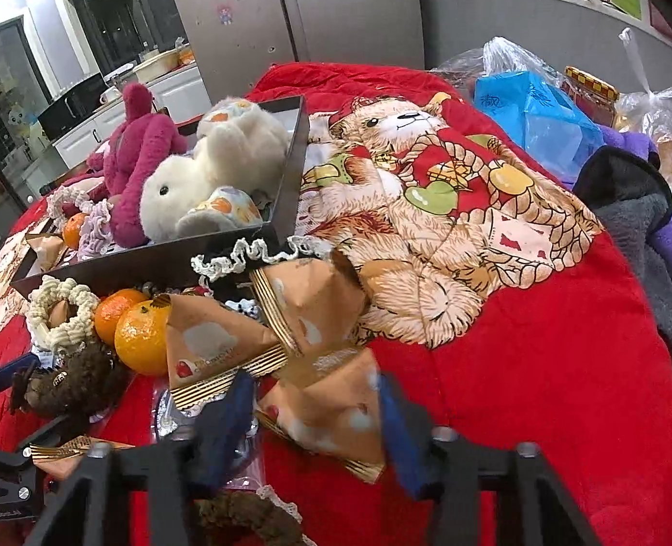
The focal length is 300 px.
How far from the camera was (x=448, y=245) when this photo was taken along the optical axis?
0.163 m

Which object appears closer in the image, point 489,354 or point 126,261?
point 489,354

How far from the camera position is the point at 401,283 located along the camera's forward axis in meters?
0.150

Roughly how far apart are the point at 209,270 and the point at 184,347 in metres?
0.038

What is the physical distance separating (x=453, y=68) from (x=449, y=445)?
604mm

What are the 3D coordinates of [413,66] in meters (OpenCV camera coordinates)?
(0.328, -0.836, 0.961)

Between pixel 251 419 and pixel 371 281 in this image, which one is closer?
pixel 251 419

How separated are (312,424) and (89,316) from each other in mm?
143

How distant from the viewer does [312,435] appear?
0.295 feet

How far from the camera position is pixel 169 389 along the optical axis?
12.0 centimetres

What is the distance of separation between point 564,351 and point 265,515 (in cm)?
15.0

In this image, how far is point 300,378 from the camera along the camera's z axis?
98 mm

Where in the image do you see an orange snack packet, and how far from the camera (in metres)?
(323, 413), 0.091 metres

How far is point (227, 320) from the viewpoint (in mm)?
109

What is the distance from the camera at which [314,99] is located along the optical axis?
0.337 m

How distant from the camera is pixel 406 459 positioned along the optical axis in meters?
0.070

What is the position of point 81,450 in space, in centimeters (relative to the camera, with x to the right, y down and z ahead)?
(-12.4, 8.5, 8.4)
